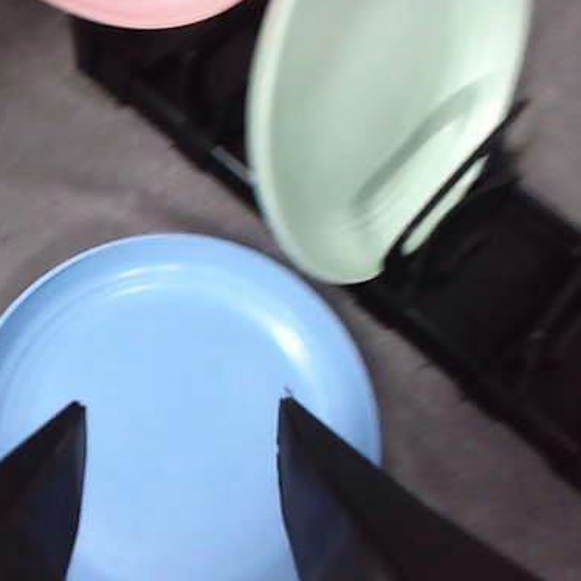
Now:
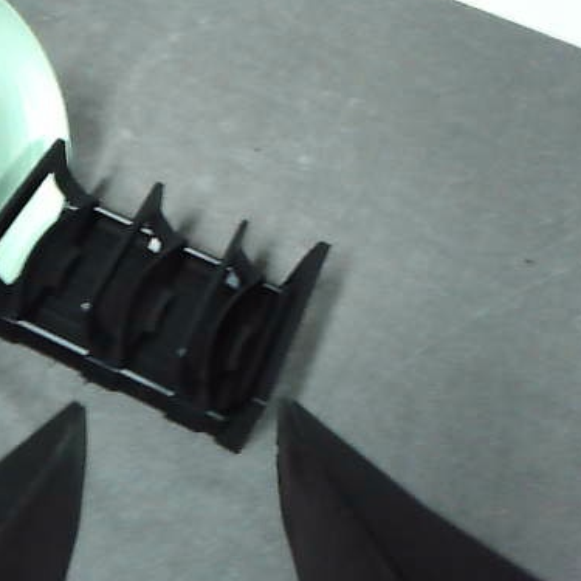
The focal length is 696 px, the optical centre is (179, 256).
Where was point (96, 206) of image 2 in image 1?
[513, 186]
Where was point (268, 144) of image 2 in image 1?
out of view
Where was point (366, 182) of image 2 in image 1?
out of view
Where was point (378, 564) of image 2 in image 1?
on the gripper
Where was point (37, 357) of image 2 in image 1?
[411, 351]
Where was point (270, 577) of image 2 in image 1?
out of view
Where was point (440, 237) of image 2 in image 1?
out of view
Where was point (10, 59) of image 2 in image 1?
out of view
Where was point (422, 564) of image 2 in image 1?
on the gripper
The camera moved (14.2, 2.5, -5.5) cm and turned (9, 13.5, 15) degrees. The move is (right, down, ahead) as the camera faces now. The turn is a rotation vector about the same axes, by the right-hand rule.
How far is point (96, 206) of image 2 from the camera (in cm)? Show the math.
Same point in image 1: (513, 186)
Lens distortion: small
Without the rotation = (513, 186) rotated by (-9, -13.5, -15) degrees = (315, 239)
Disparity in x = 315 - 96 = 219 px
Pixels from centre = 315 - 179 = 136 px
Depth = (focal length · move right - pixels from centre · move ahead) / disparity = (696 · 14.2 - 136 · (-5.5)) / 219 = (9883.2 - (-748)) / 219 = 10631.2 / 219 = 48.5 cm
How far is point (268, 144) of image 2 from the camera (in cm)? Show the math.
Same point in image 1: out of view, so can't triangulate
Estimated depth ≈ 56.8 cm
